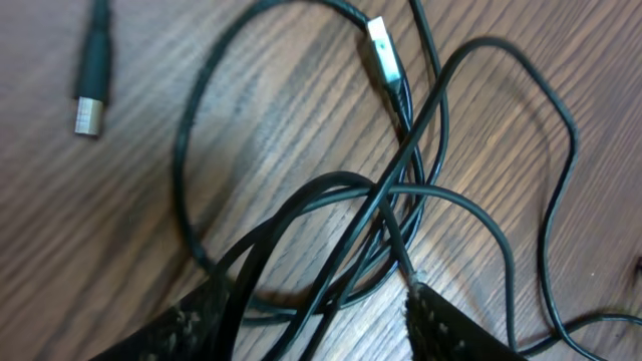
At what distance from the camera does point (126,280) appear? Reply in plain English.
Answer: 134 mm.
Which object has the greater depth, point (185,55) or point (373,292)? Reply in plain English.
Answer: The more distant is point (373,292).
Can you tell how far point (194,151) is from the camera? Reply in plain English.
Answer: The camera is 139 mm from point (194,151).
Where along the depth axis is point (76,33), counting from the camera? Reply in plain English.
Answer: Around 122 mm.
